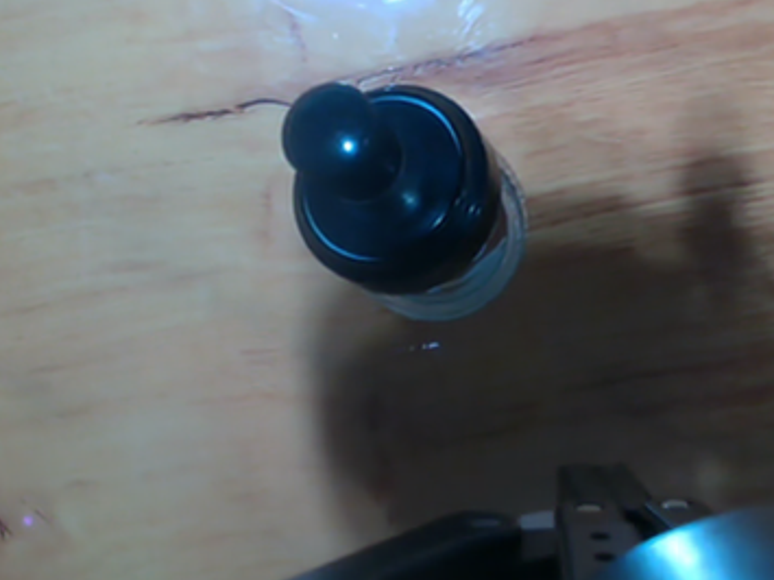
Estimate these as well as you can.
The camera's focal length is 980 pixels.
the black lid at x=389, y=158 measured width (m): 0.06
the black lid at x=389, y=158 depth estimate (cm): 27
